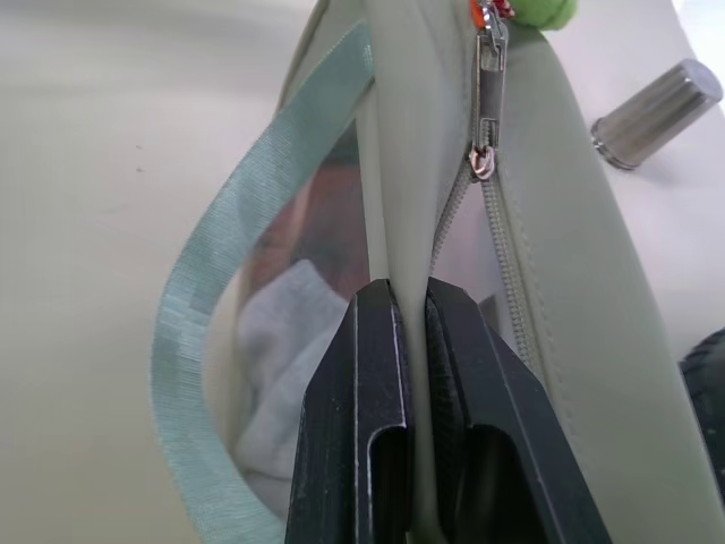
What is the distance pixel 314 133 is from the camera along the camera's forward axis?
0.12 meters

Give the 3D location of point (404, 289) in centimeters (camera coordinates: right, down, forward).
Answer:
(0.8, 0.3, 7.9)

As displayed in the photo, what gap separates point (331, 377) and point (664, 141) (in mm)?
447

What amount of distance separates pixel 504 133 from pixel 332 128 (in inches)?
1.70

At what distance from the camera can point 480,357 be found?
66 millimetres

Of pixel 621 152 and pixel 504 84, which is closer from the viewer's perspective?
pixel 504 84

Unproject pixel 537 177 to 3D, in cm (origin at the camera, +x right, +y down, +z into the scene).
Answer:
(4.2, -2.2, 10.4)

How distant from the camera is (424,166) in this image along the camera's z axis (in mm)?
88

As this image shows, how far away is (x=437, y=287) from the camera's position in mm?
80

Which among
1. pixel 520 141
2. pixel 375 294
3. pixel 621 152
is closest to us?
pixel 375 294

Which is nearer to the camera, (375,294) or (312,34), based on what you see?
(375,294)

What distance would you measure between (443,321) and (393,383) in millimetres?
15

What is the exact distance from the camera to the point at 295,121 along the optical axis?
4.72 inches

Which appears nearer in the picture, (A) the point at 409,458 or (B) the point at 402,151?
(A) the point at 409,458

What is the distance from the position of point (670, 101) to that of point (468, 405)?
1.392 feet

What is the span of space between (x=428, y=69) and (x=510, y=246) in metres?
0.04

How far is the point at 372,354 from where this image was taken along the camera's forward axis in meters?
0.07

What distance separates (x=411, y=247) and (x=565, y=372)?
4.0cm

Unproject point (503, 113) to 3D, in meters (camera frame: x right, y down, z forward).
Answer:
(0.036, -0.039, 0.109)

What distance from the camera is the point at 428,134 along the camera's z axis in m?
0.09

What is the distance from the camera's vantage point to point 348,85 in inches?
4.25

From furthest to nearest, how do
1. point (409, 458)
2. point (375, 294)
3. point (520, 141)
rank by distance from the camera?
1. point (520, 141)
2. point (375, 294)
3. point (409, 458)

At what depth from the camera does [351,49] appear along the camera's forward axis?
105mm
